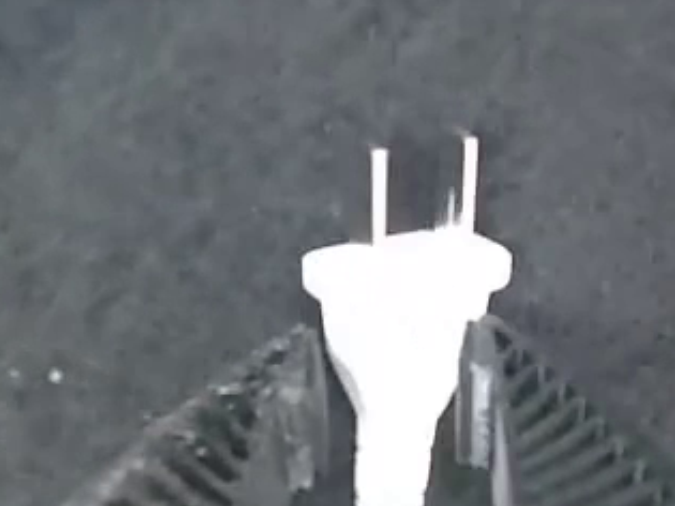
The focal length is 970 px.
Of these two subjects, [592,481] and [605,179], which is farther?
[605,179]

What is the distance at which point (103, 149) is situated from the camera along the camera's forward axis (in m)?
0.12

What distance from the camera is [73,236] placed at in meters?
0.12

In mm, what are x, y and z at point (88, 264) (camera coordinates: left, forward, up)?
(30, 120, -1)

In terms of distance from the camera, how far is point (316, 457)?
4.71 inches

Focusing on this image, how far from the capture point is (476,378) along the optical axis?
115 mm

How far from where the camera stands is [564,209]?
0.12m

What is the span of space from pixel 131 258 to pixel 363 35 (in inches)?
1.53

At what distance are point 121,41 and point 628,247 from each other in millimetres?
69

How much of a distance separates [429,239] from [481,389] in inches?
0.81

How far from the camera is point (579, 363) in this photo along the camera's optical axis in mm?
130

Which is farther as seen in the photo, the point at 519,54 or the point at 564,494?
the point at 519,54

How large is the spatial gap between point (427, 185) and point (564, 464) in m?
0.04

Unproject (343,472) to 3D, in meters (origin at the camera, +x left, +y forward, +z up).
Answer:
(-0.001, 0.129, -0.029)

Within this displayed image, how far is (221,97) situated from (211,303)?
0.03 m

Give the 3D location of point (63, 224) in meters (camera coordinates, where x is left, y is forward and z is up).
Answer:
(0.032, 0.118, 0.003)

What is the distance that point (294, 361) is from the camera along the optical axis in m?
0.12

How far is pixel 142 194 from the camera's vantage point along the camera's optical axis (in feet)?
0.39

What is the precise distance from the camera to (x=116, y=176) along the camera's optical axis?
11.8 centimetres

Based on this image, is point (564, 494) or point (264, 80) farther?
point (264, 80)

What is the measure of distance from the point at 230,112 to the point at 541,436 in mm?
52
